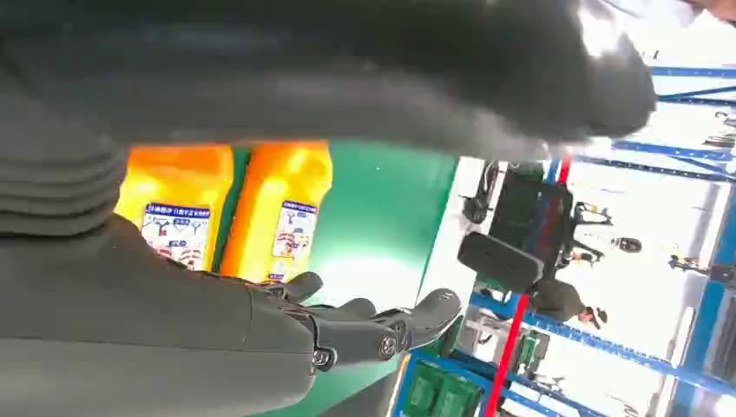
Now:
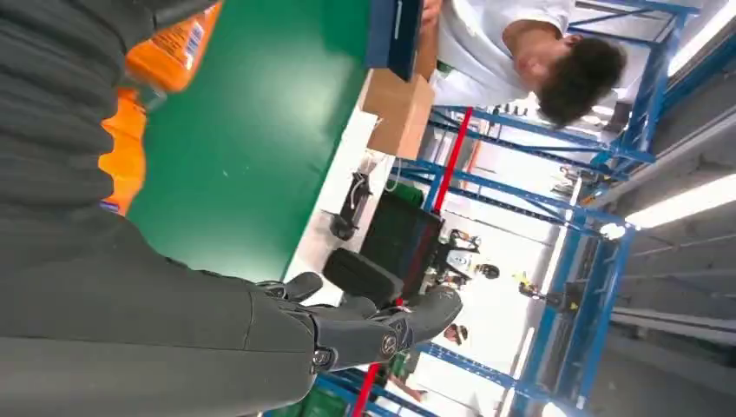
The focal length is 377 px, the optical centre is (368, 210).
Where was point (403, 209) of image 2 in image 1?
[526, 186]
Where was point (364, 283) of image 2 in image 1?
[501, 266]
